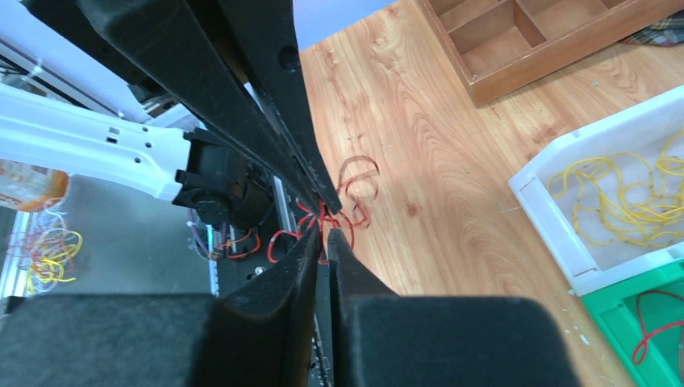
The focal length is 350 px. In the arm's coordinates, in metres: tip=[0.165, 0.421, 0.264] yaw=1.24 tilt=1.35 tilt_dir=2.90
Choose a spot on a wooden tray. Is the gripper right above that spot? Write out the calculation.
Wooden tray: pixel (511, 39)
Going straight down, the gripper lands at: (416, 312)
Offset right in the picture ≈ 0.154 m
Offset up in the picture ≈ 0.316 m
Picture right, in the arm's axes = (cos(yaw), sin(yaw)) = (cos(1.24), sin(1.24)) = (0.325, 0.946)
Picture up, in the arm's axes = (-sin(yaw), cos(yaw)) = (-0.946, 0.325)
Move = offset right · picture right + offset up · picture up = 0.154 · (0.325, 0.946) + 0.316 · (-0.946, 0.325) = (-0.249, 0.248) m
New position = tip + move = (0.165, 0.421) + (-0.249, 0.248) = (-0.084, 0.669) m
Length of the move = √((-0.249)² + 0.248²) = 0.351 m
Lined up (within 0.02 m)? 0.351 ≥ 0.02, so no
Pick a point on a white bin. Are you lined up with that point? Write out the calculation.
White bin: pixel (637, 129)
Going straight down, the gripper lands at: (416, 312)
Offset right in the picture ≈ 0.216 m
Offset up in the picture ≈ 0.135 m
Picture right, in the arm's axes = (cos(yaw), sin(yaw)) = (cos(1.24), sin(1.24)) = (0.325, 0.946)
Picture up, in the arm's axes = (-sin(yaw), cos(yaw)) = (-0.946, 0.325)
Move = offset right · picture right + offset up · picture up = 0.216 · (0.325, 0.946) + 0.135 · (-0.946, 0.325) = (-0.058, 0.248) m
New position = tip + move = (0.165, 0.421) + (-0.058, 0.248) = (0.107, 0.669) m
Length of the move = √((-0.058)² + 0.248²) = 0.255 m
Lined up (within 0.02 m)? 0.255 ≥ 0.02, so no
